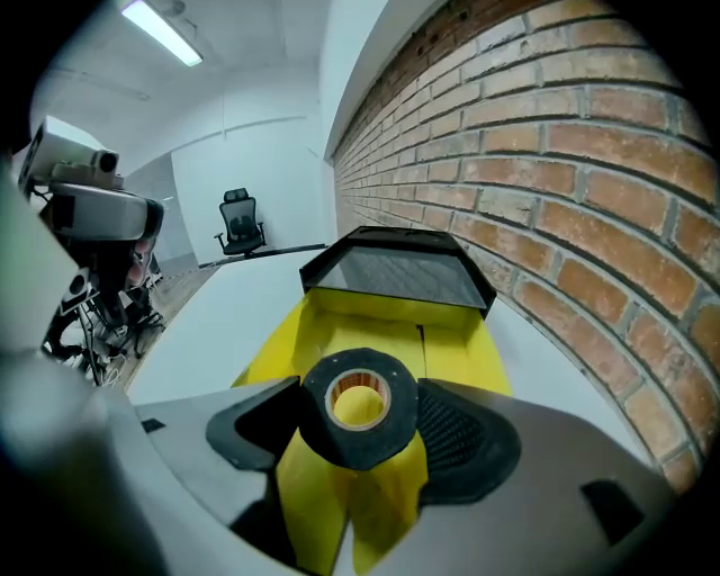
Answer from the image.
Operator: which one closer to camera, the surface at (365, 224) or the surface at (289, 179)?
A: the surface at (365, 224) B: the surface at (289, 179)
Robot: A
Operator: Could you work out the distance between the surface at (280, 162) and the surface at (352, 341)?
A: 199.0 in B: 107.2 in
Robot: B
Operator: How far off is the surface at (352, 341) from whoever took this picture?
A: 12.5 in B: 7.2 in
Robot: B
